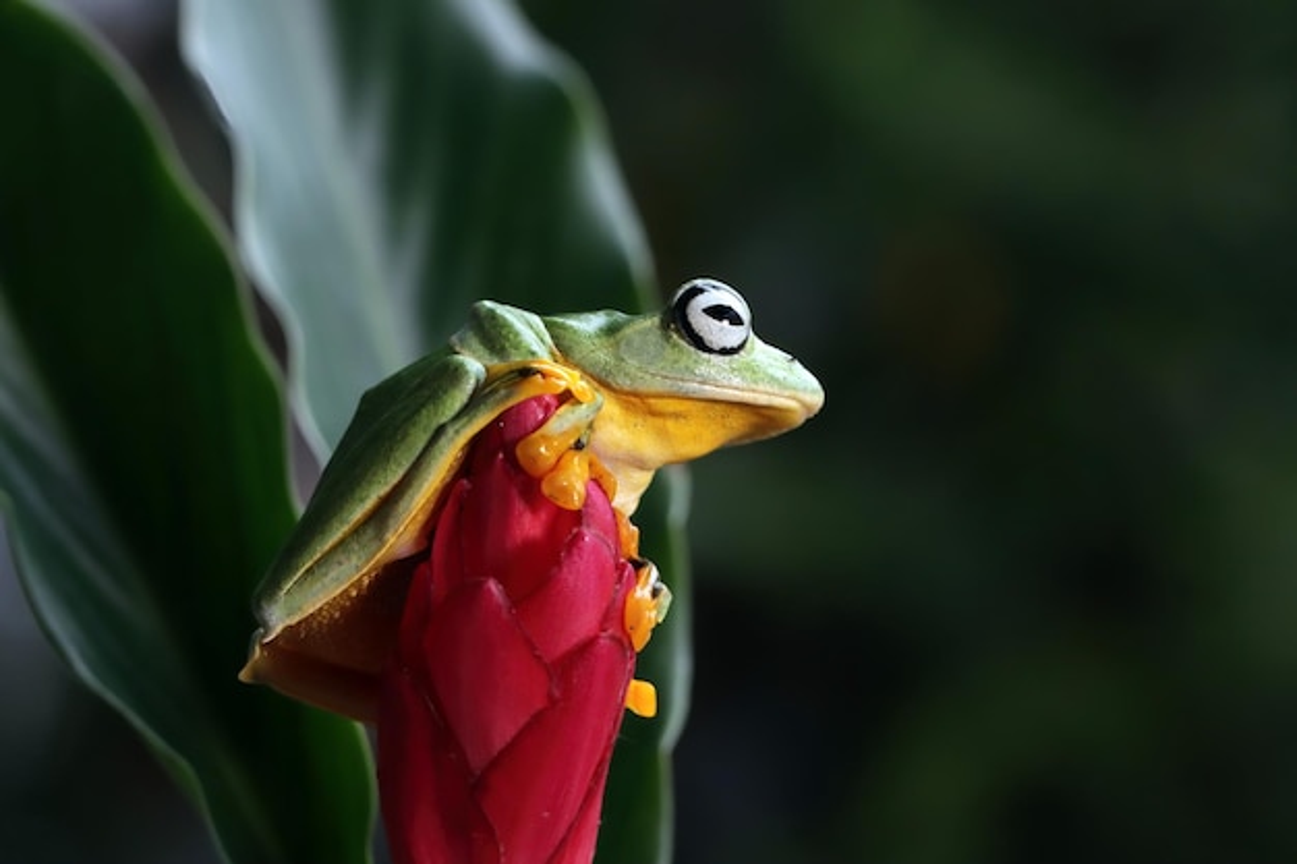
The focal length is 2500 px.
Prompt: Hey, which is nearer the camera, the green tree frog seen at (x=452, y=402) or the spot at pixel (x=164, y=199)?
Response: green tree frog seen at (x=452, y=402)

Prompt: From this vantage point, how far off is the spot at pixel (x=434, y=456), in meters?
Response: 0.201

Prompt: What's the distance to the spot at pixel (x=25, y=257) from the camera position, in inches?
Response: 10.0

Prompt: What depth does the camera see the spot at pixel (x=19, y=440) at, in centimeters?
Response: 24.7

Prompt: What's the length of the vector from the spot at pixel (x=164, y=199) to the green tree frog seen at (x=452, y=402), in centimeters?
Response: 5.9

